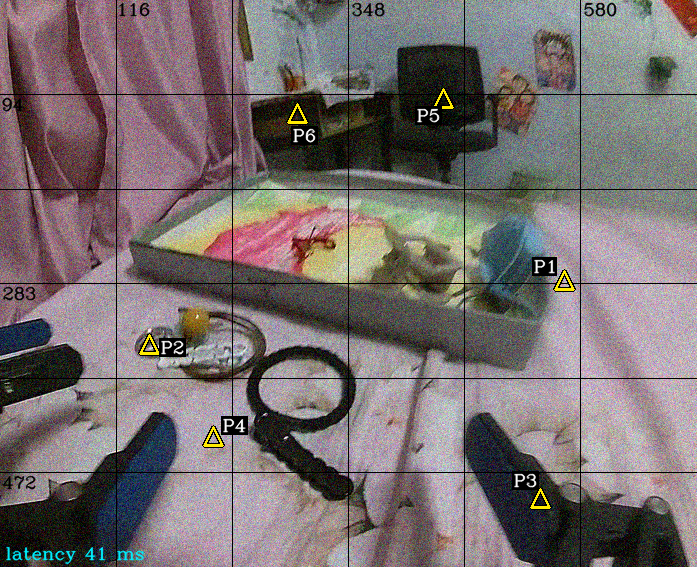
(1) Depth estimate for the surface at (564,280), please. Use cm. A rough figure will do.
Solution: About 27 centimetres
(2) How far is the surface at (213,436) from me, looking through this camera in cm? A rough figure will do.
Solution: About 15 centimetres
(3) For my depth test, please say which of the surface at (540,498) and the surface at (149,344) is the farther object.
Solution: The surface at (149,344)
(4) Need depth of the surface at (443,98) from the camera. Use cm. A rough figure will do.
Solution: About 166 centimetres
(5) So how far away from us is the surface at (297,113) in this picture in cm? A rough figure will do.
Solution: About 100 centimetres
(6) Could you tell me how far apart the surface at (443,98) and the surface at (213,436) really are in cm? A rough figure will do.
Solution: About 193 centimetres
